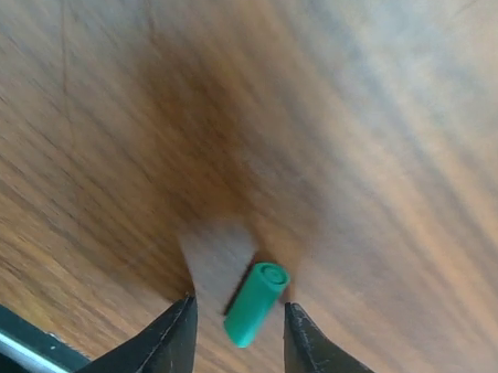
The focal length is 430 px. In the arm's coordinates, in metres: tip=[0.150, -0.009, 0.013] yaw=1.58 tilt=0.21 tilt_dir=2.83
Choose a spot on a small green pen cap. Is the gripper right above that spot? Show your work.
Small green pen cap: at (257, 304)
Where the gripper would land: (238, 311)
Gap right in the picture ≈ 0.006 m
Gap up in the picture ≈ 0.007 m
Picture right, in the arm's axes = (cos(yaw), sin(yaw)) = (cos(1.58), sin(1.58)) = (-0.009, 1.000)
Picture up, in the arm's axes = (-sin(yaw), cos(yaw)) = (-1.000, -0.009)
Move = gap right · picture right + gap up · picture up = 0.006 · (-0.009, 1.000) + 0.007 · (-1.000, -0.009) = (-0.007, 0.006) m
Target = tip + move = (0.150, -0.009) + (-0.007, 0.006) = (0.143, -0.003) m
Length of the move = √((-0.007)² + 0.006²) = 0.009 m
Lined up (within 0.02 m)? 0.009 < 0.02, so yes
